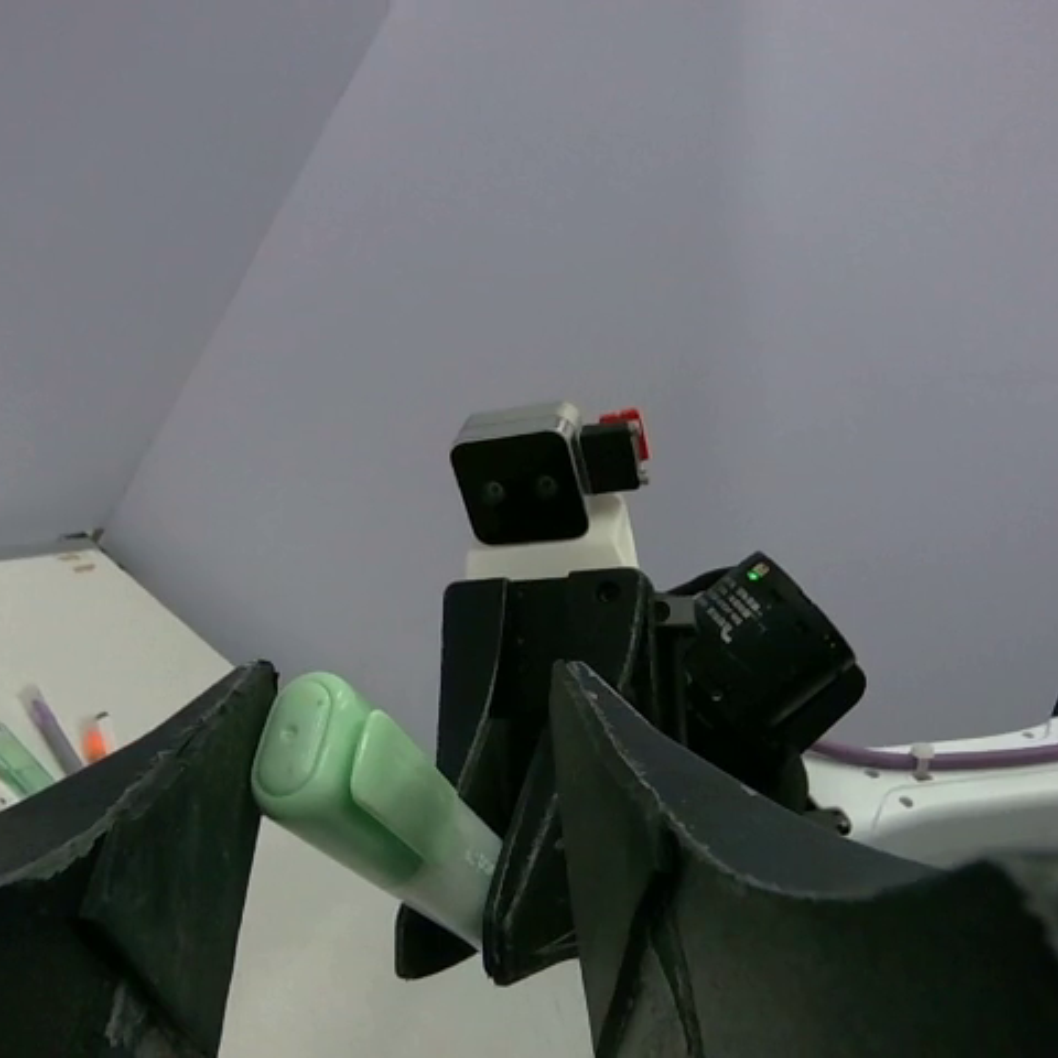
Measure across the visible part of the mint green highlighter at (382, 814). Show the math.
True span ≈ 2.1 cm
Endpoints: (349, 865), (423, 753)
Span in pixels = √((423 − 349)² + (865 − 753)²) = 134 px
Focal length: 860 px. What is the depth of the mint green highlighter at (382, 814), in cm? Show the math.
Depth = focal length × true span ÷ span in pixels = 860 × 2.1 ÷ 134 = 13.5 cm
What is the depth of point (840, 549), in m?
0.74
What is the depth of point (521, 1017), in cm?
66.9
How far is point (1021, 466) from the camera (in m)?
0.70
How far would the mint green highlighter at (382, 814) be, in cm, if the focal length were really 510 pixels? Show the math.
Depth = focal length × true span ÷ span in pixels = 510 × 2.1 ÷ 134 = 8.0 cm
